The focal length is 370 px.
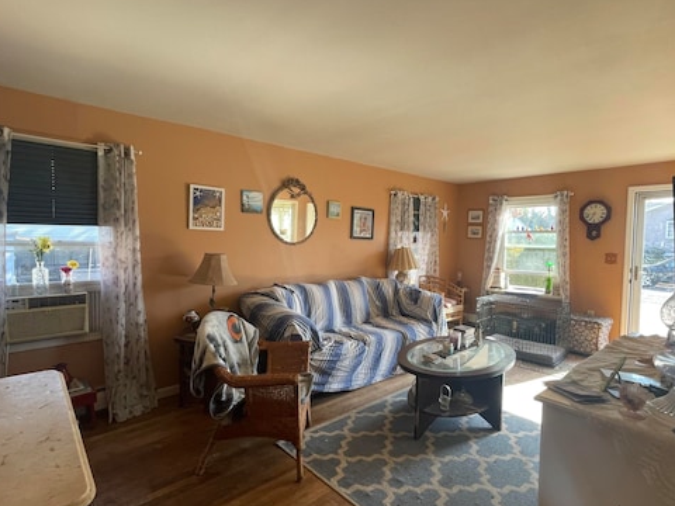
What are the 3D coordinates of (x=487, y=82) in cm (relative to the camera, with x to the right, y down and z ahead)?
(90, -102, 218)

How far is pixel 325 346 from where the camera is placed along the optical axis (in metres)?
3.17

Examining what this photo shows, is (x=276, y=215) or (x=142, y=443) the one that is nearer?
(x=142, y=443)

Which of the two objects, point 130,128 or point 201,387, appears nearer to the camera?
point 201,387

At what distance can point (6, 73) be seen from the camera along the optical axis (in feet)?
7.34

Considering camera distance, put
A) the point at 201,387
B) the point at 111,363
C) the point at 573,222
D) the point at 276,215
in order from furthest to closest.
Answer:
1. the point at 573,222
2. the point at 276,215
3. the point at 111,363
4. the point at 201,387

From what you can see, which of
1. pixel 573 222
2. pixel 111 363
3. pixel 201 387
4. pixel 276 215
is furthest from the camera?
pixel 573 222

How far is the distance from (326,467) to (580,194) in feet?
15.0

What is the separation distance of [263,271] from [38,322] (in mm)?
1814

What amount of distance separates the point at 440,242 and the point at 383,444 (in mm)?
3871

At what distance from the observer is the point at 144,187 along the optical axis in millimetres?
2988

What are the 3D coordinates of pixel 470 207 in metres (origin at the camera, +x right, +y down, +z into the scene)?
(2.15, -0.74, 5.90)

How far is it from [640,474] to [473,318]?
4.74 meters

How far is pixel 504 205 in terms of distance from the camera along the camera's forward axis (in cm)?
543

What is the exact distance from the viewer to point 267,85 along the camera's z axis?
2.32m

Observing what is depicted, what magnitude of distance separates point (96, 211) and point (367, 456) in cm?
262

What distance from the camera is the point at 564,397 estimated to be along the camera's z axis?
4.09 ft

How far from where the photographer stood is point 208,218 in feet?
11.0

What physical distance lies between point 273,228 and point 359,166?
148cm

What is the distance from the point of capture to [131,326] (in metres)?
2.85

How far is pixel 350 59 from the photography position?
1.97 meters

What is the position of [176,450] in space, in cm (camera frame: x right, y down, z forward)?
(-105, 128, 239)

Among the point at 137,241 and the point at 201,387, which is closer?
the point at 201,387
